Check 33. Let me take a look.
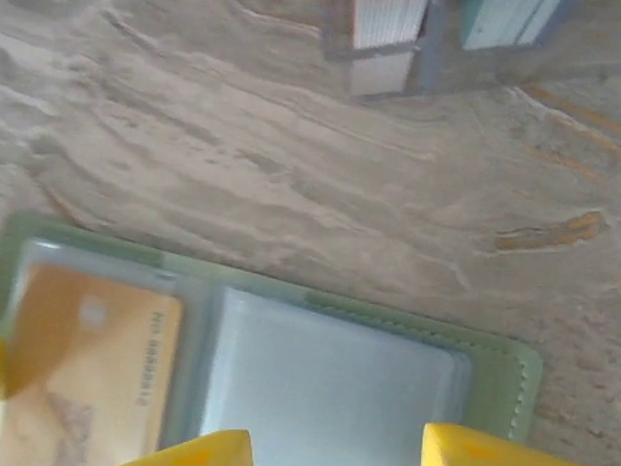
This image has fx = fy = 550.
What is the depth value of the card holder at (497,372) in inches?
4.9
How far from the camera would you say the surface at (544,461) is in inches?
2.9
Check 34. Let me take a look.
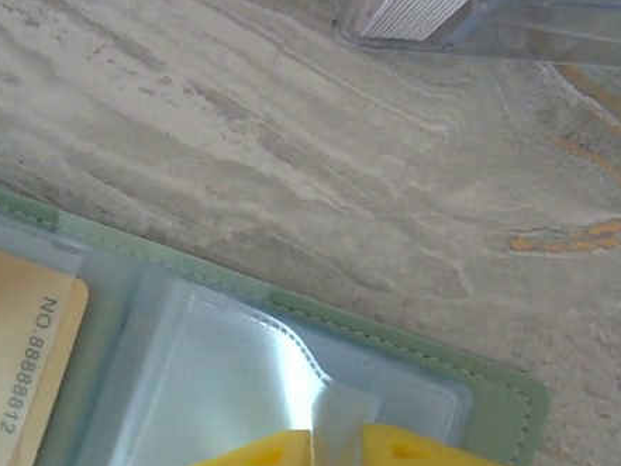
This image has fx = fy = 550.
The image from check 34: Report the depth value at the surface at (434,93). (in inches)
4.3
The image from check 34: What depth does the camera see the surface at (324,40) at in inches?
4.4
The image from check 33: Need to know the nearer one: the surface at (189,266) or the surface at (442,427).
surface at (442,427)
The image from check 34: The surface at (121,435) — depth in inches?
4.1
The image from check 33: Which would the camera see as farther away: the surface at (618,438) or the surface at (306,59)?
surface at (306,59)
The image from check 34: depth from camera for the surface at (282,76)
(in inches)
4.4
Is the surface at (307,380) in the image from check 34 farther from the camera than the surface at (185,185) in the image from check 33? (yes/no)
No.
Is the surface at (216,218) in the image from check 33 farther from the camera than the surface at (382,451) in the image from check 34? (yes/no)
Yes.
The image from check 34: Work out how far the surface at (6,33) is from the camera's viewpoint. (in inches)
4.5
